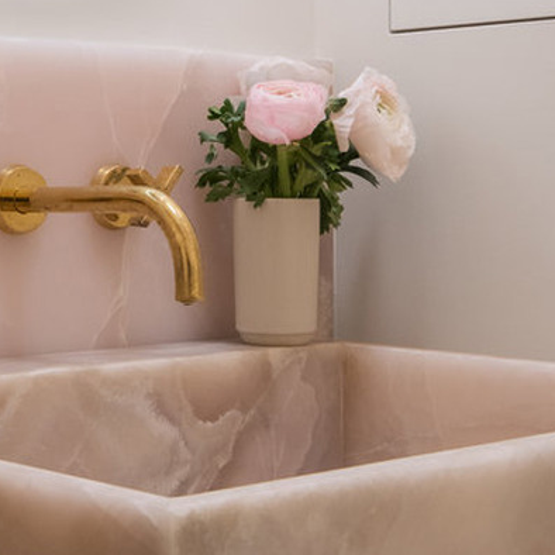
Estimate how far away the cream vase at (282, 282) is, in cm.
123.4
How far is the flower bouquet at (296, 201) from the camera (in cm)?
123.7
